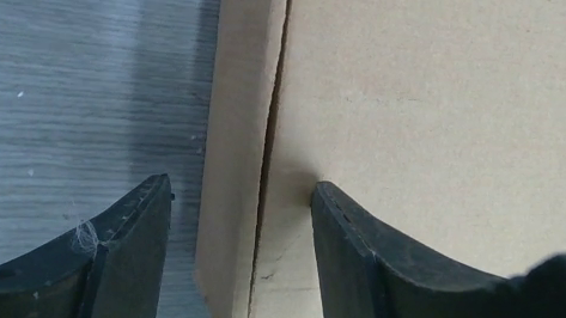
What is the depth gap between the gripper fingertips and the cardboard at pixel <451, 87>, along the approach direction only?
35 mm
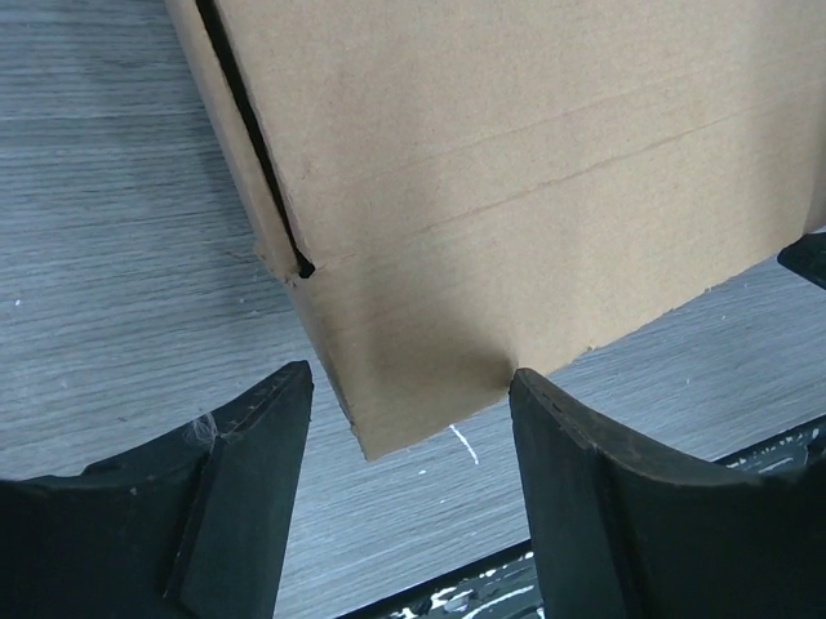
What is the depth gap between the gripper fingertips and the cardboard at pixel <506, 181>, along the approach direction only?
33 mm
